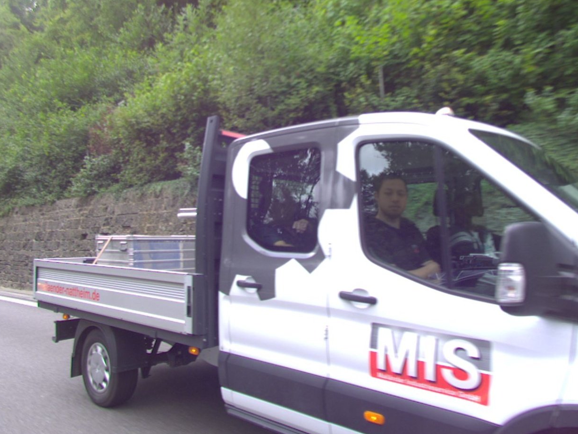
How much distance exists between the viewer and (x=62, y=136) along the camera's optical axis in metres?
15.1

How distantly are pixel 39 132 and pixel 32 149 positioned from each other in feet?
2.45

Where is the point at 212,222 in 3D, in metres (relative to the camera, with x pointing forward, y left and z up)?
(3.49, 0.56, -0.04)

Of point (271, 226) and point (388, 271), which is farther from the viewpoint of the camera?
point (271, 226)

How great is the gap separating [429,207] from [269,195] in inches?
69.1

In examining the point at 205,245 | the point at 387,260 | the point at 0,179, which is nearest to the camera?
the point at 387,260

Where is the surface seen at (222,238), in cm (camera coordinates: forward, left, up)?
(347, 48, -16)

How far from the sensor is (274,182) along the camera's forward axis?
296cm

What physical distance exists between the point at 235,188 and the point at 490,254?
2.01m

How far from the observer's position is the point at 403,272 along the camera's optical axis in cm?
241

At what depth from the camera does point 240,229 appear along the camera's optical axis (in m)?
3.04

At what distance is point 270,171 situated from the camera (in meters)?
3.03

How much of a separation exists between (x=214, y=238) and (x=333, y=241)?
1.16 metres

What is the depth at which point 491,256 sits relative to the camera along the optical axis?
3.29 meters

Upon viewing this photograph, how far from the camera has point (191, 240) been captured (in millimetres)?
3418

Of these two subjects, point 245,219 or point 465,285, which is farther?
point 245,219

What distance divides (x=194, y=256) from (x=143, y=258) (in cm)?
64

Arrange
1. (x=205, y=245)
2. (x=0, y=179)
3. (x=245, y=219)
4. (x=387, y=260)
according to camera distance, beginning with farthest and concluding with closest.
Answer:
1. (x=0, y=179)
2. (x=205, y=245)
3. (x=245, y=219)
4. (x=387, y=260)

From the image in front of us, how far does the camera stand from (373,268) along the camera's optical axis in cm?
246

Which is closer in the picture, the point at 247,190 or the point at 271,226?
the point at 271,226

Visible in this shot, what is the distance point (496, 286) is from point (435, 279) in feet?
1.14

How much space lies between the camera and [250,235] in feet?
10.2

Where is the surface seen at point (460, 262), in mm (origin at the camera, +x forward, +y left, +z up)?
(2652, -978, -251)
